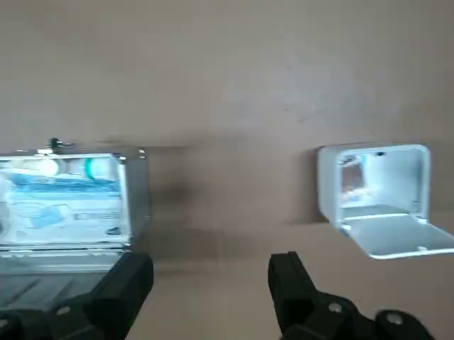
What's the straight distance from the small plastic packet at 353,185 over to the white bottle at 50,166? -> Approximately 563 millimetres.
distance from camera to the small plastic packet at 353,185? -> Approximately 549 millimetres.
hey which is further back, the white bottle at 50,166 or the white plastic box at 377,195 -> The white plastic box.
